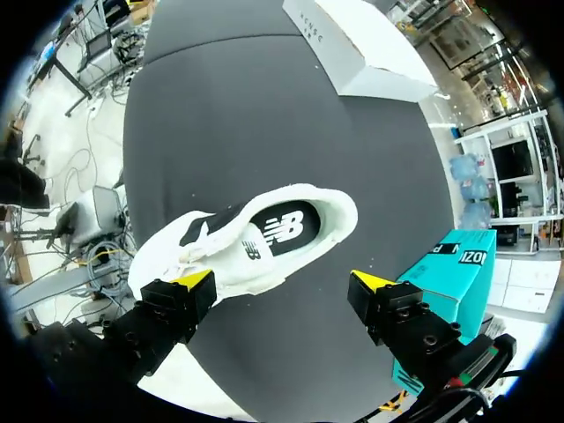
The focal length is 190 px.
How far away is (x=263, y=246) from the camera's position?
17.6 centimetres

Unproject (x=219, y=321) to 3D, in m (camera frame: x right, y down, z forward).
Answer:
(-0.097, 0.173, 0.234)

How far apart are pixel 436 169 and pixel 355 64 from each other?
1.128ft

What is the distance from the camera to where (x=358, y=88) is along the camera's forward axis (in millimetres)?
284

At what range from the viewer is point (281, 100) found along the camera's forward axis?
27.6 centimetres

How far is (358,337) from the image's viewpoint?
0.930 ft

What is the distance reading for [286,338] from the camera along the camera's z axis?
254 millimetres

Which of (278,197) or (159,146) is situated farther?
(159,146)

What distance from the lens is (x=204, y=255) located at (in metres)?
0.15

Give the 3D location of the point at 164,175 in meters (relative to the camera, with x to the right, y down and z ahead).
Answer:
(-0.174, -0.047, 0.230)

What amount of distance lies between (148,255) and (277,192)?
171 millimetres

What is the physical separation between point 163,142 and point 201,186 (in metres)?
0.10

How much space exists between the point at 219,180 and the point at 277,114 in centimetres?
13.9

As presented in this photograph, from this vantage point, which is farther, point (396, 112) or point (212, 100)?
point (396, 112)

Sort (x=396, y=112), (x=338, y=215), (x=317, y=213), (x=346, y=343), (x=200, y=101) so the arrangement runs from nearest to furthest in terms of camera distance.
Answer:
(x=338, y=215), (x=317, y=213), (x=200, y=101), (x=346, y=343), (x=396, y=112)

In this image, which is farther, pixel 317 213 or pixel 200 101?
pixel 200 101

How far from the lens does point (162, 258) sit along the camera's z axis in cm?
17.1

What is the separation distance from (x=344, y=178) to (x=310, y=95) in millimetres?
161

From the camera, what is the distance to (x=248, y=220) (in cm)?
16.6

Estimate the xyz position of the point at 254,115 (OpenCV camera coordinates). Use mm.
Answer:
(-46, -145, 265)

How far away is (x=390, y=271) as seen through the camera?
30.5 centimetres

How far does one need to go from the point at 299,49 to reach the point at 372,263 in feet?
1.50

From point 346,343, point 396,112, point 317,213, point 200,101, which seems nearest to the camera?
point 317,213
